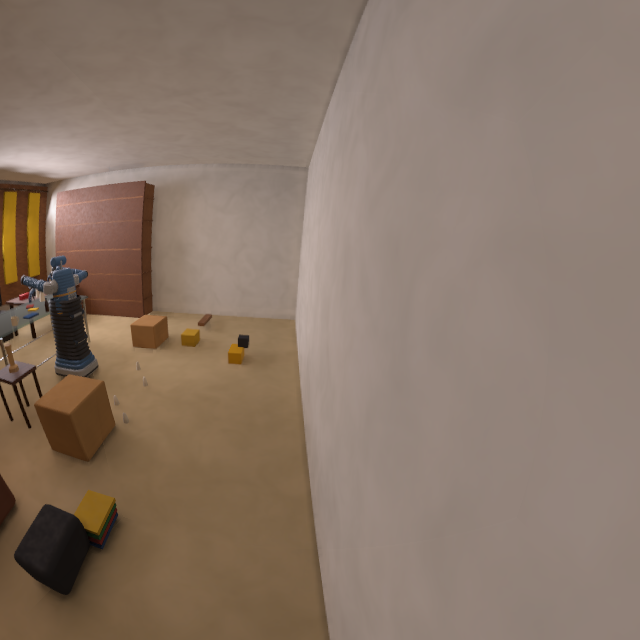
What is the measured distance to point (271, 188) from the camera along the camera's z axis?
5.026 m

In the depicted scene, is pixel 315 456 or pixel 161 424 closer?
pixel 315 456

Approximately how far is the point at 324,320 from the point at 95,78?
2.658 meters

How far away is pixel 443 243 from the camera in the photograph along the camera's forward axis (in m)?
0.426

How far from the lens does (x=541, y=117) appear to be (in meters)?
0.189

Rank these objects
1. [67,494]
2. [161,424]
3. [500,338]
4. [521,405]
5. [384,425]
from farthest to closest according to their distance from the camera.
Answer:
[161,424] > [67,494] > [384,425] > [500,338] > [521,405]

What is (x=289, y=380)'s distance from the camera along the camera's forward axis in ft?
11.252

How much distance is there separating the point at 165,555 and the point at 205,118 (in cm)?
388.4

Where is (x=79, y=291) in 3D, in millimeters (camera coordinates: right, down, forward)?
(-5014, -594, 4612)

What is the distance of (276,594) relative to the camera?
3.422ft

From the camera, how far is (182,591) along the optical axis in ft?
3.068

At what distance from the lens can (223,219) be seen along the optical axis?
509.8cm

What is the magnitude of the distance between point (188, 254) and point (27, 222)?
13.720ft

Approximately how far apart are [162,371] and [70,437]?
1715mm

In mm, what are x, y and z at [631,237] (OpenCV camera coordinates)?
(232, -61, 121)

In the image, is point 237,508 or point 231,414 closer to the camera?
point 237,508

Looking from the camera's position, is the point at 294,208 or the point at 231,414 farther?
the point at 294,208

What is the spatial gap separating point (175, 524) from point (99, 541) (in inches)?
20.60

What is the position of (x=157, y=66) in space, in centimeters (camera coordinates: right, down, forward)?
(-120.2, -187.6, 133.0)

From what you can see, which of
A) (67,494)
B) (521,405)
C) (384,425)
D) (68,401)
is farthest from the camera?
(68,401)

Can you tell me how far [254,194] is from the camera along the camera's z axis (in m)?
5.026

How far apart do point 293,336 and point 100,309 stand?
13.357 ft

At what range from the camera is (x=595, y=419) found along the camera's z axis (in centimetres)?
14.9
